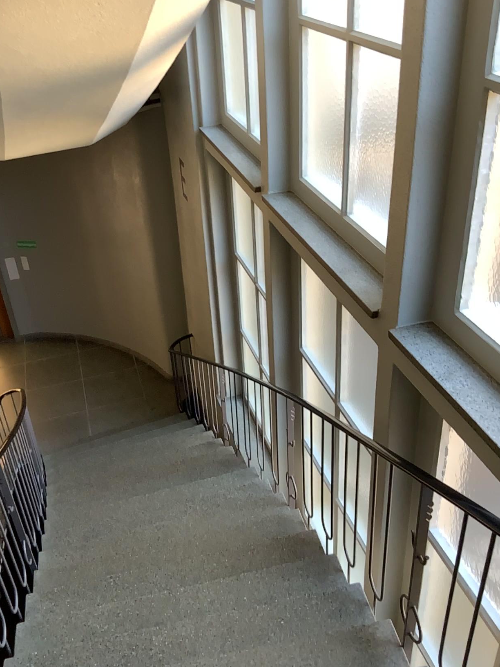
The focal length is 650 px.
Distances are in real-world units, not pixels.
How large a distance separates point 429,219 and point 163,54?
7.32 ft

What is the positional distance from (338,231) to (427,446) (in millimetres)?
1181

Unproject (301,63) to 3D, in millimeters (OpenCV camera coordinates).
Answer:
(282, -1482, 3550)

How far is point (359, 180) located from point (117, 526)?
8.96 feet

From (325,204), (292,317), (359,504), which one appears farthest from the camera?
(292,317)

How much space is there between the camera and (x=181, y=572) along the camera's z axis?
3.54 metres

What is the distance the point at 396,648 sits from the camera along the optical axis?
2.57 m

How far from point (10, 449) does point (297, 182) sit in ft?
7.85

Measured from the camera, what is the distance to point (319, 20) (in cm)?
317

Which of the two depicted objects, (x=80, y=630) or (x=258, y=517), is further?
(x=258, y=517)

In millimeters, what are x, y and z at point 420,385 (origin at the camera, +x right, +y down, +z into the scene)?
(673, 204, 2598)

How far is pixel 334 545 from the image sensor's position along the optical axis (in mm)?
3441

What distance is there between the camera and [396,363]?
9.31ft

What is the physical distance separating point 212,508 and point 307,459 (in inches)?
34.0

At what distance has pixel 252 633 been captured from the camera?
2.84 metres

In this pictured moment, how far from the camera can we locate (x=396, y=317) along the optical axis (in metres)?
2.69

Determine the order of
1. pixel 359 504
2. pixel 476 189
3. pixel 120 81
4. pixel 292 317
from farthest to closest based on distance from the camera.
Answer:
pixel 292 317, pixel 120 81, pixel 359 504, pixel 476 189

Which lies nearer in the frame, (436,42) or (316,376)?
(436,42)

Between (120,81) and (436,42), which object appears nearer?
(436,42)

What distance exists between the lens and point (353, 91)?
9.87 ft

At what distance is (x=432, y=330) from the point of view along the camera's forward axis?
269 centimetres

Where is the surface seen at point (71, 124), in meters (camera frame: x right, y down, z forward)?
(-1.32, -1.54, 4.77)

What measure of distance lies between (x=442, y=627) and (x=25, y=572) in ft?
7.45
